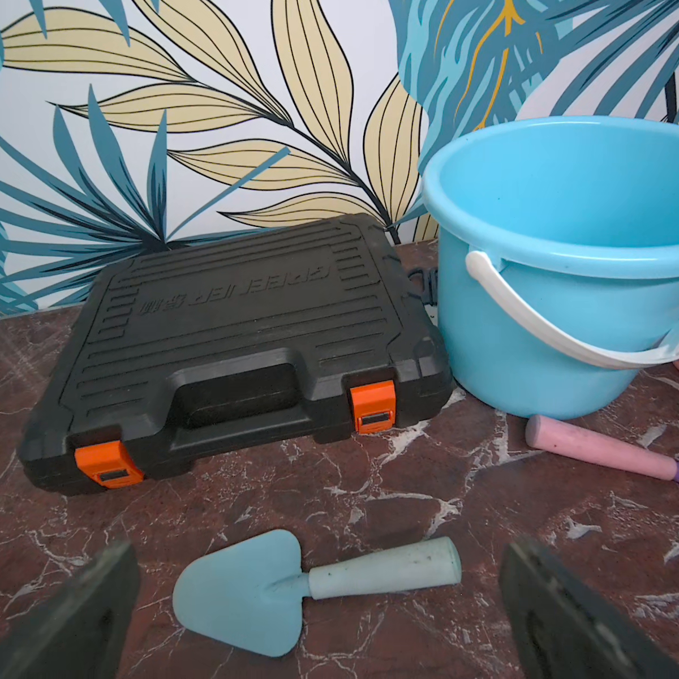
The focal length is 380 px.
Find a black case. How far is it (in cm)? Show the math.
Position in the image: (227, 340)
Opposite edges: (46, 389), (424, 309)
Apparent size = √((424 − 46)² + (389 − 309)²) = 386 px
Physical size ≈ 34.7 cm
Depth = focal length × physical size ÷ apparent size = 380 × 34.7 ÷ 386 = 34.2 cm
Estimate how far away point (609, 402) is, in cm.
33.2
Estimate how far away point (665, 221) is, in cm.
30.7
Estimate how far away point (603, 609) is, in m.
0.068
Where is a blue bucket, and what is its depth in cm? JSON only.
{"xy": [597, 218], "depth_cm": 35.6}
